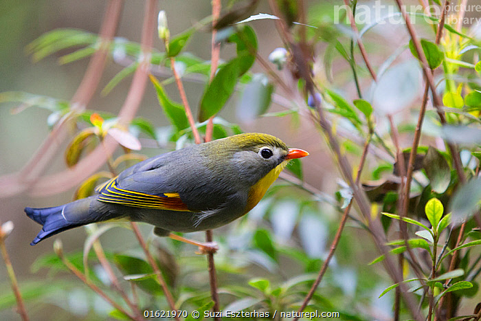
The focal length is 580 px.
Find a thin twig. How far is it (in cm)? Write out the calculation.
Location: (185, 102)
Edge pixels: (170, 58), (198, 143)
Span in pixels = √((198 - 170)² + (143 - 58)²) = 89 px
True span ≈ 4.9 cm
Distance = focal length · true span / span in pixels = 580 · 4.9 / 89 = 31.9 cm
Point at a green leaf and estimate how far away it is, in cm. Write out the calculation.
Location: (229, 73)
Edge pixels: (202, 121), (253, 29)
Span in pixels = √((253 - 202)² + (121 - 29)²) = 105 px
True span ≈ 4.8 cm
Distance = focal length · true span / span in pixels = 580 · 4.8 / 105 = 26.5 cm
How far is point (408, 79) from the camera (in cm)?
25.2
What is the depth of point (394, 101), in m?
0.246
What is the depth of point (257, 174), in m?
0.326
